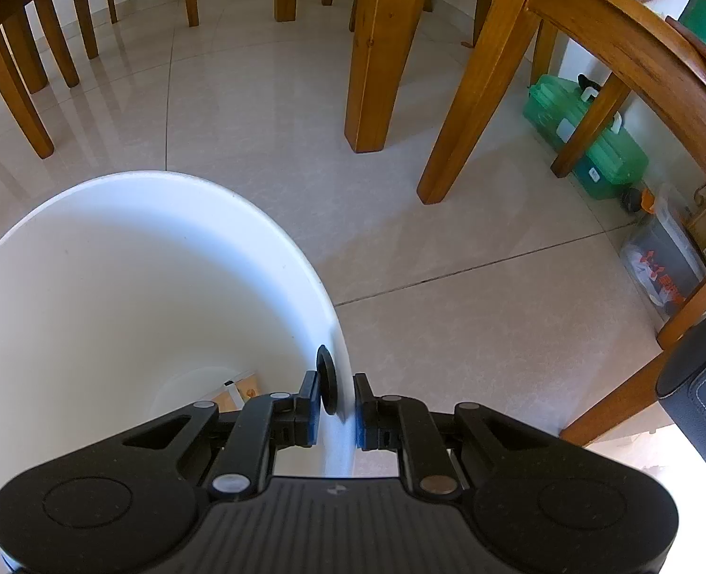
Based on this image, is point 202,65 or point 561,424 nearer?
point 561,424

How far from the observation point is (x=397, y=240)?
50.8 cm

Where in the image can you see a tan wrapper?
(245,390)

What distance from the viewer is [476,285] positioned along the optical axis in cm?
49.4

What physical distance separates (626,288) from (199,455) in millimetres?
753

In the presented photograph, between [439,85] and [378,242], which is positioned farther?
[439,85]

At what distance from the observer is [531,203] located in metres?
0.606

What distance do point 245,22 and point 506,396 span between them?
108.6 centimetres

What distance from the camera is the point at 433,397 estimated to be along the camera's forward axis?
411mm

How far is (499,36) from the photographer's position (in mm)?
287

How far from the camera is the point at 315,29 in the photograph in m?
0.827

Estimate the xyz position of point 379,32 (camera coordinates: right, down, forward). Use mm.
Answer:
(39, -324, 390)

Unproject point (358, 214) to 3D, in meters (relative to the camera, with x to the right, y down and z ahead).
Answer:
(0.008, -0.102, 0.518)

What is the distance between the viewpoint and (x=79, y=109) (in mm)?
604

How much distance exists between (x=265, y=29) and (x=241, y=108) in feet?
1.353

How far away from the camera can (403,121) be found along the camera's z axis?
25.49 inches

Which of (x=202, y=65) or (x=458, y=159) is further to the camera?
(x=202, y=65)

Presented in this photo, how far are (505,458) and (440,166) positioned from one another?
0.474 metres
